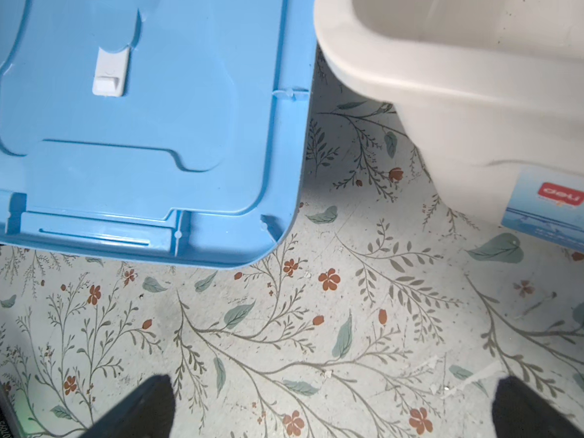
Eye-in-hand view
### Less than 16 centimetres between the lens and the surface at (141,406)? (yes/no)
Yes

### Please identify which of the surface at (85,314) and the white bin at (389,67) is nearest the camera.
The white bin at (389,67)

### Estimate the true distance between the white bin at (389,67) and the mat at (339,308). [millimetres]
Around 192 millimetres

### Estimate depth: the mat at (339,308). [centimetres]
Around 24.6 centimetres

